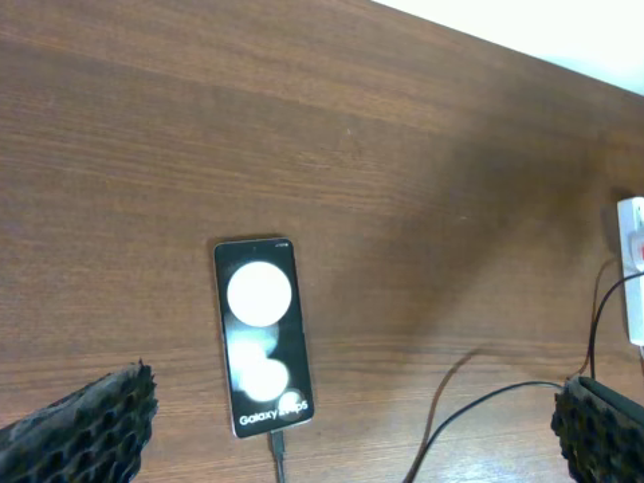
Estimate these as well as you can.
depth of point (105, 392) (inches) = 3.3
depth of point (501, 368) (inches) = 18.9
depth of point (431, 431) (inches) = 17.2
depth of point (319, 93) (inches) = 18.1
